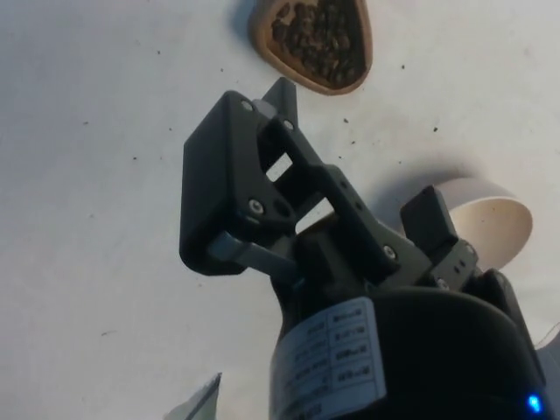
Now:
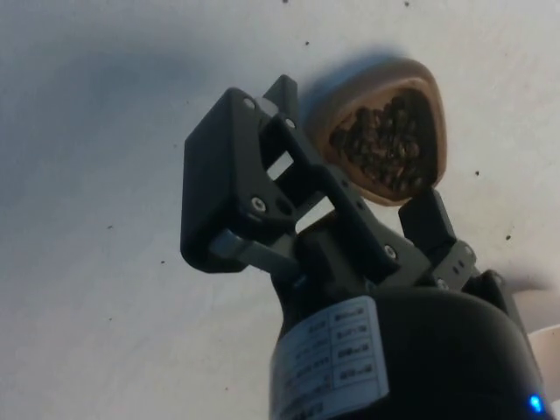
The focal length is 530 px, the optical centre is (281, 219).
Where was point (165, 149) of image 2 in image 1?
[129, 46]
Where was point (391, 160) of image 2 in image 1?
[327, 53]
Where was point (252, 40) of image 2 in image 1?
out of view
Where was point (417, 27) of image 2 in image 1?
out of view
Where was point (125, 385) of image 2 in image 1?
[108, 283]
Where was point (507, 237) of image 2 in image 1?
[435, 129]
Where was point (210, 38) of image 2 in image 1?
out of view
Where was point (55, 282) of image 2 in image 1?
[39, 179]
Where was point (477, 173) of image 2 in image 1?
[403, 67]
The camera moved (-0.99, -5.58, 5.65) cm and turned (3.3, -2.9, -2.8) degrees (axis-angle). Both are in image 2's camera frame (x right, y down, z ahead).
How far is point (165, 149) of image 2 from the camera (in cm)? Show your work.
In image 1: (129, 46)
Lens distortion: small
Corrected for the turn = (129, 46) rotated by (-3.3, 2.9, 2.8) degrees = (168, 75)
Parallax in y = 75 − 149 = -74 px
Pixels from centre = 75 − 219 = -144 px
Depth = (focal length × move down − pixels from centre × move ahead) / parallax = (530 × (-5.58) − (-144) × 5.65) / (-74) = (-2957.4 − (-813.6)) / (-74) = -2143.8 / (-74) = 29.0 cm
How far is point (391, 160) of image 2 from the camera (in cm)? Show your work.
In image 1: (327, 53)
Lens distortion: small
Corrected for the turn = (327, 53) rotated by (-3.3, 2.9, 2.8) degrees = (360, 88)
Parallax in y = 88 − 160 = -72 px
Pixels from centre = 88 − 219 = -131 px
Depth = (focal length × move down − pixels from centre × move ahead) / parallax = (530 × (-5.58) − (-131) × 5.65) / (-72) = (-2957.4 − (-740.15)) / (-72) = -2217.25 / (-72) = 30.8 cm
